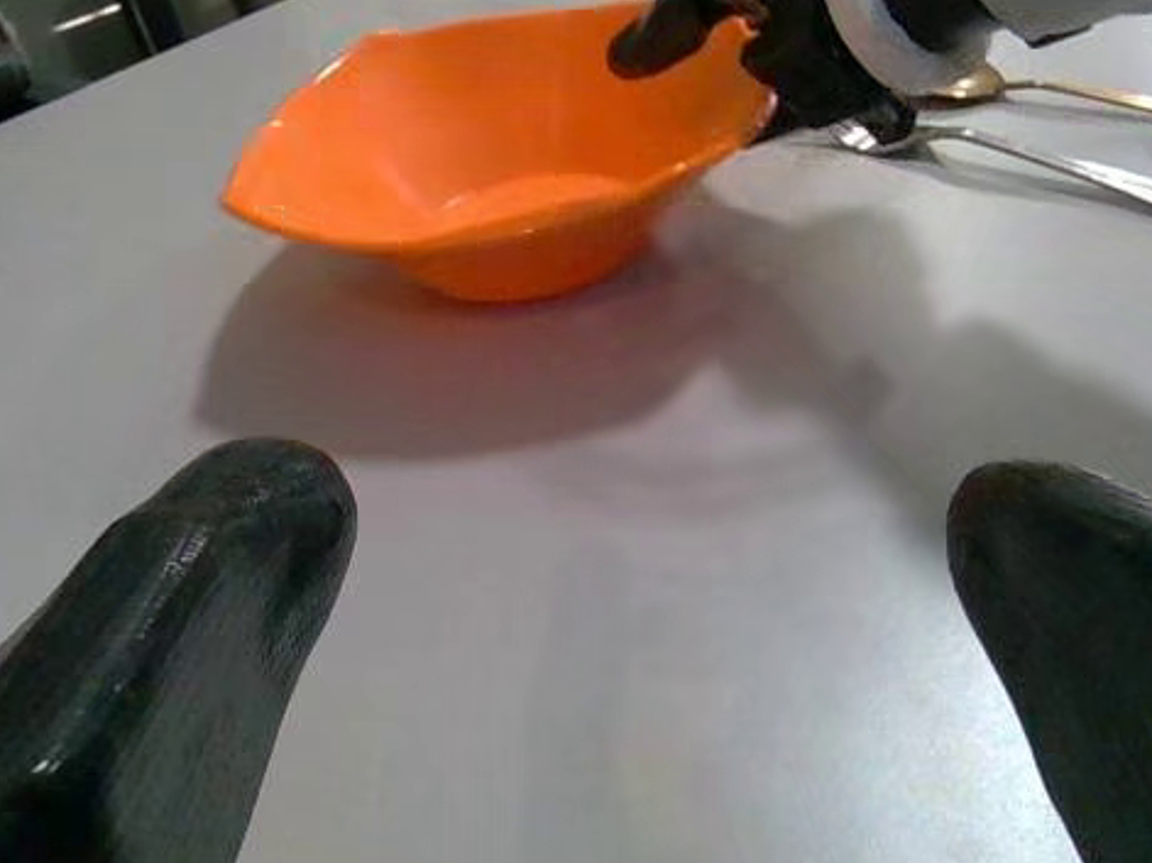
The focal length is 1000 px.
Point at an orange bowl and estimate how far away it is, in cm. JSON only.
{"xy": [475, 155], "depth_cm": 40.5}
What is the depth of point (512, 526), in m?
0.244
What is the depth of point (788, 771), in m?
0.181
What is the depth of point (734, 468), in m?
0.248
